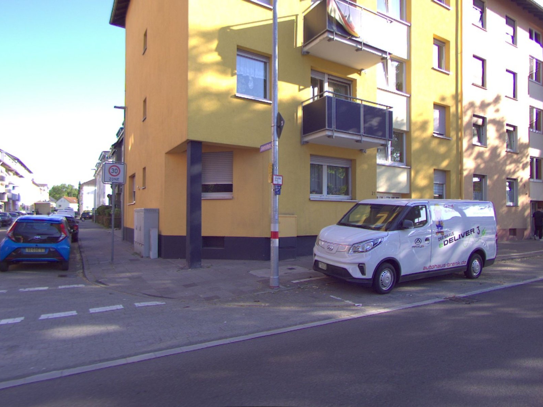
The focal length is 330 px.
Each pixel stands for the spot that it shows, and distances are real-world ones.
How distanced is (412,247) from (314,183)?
505 centimetres

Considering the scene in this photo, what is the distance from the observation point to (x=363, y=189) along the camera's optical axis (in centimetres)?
1236

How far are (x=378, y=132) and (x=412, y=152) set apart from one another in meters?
3.70

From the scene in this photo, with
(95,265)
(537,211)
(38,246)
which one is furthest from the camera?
(537,211)

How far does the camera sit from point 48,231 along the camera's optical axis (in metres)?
9.13

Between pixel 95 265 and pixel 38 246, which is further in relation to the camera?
pixel 95 265

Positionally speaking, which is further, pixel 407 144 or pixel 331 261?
pixel 407 144

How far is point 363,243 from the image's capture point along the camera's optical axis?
22.7 ft

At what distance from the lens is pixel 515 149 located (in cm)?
1899

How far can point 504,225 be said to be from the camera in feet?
59.8

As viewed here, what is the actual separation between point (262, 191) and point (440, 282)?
206 inches

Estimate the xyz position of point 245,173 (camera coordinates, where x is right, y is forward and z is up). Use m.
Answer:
(-0.80, 10.29, 0.88)

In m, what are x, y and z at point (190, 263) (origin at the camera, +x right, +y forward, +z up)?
(-2.21, 8.98, -1.55)

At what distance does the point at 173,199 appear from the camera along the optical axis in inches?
425

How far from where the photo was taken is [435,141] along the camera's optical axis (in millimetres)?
14789

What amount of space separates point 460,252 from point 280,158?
5.42 m

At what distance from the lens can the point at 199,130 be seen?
29.5ft

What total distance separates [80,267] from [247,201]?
525cm

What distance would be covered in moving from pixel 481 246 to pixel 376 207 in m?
3.19

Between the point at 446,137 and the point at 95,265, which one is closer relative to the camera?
the point at 95,265

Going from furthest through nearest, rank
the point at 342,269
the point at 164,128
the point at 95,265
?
the point at 164,128
the point at 95,265
the point at 342,269

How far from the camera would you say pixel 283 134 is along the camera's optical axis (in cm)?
1047

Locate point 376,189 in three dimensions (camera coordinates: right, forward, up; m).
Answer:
(4.01, 12.89, 0.52)
